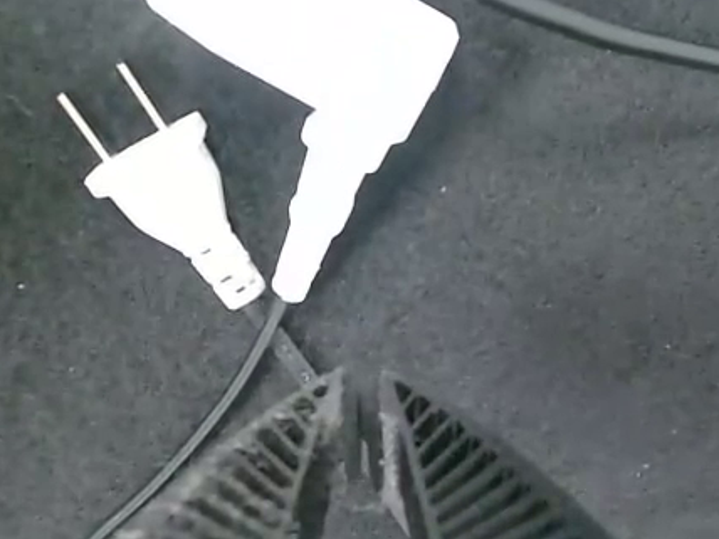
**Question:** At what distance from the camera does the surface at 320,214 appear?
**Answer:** 15.4 cm

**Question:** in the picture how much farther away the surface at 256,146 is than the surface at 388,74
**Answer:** 2.5 cm

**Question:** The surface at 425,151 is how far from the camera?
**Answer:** 15.6 cm

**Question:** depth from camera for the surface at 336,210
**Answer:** 15.3 cm

